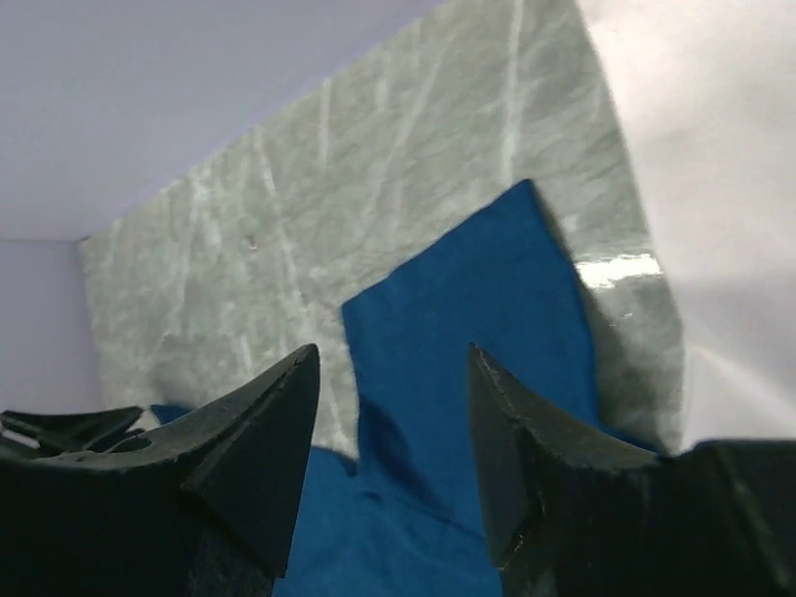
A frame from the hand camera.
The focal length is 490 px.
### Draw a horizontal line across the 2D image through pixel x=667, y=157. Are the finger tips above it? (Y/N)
N

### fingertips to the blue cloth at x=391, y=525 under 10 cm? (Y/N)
N

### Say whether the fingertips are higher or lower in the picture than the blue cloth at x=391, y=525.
higher

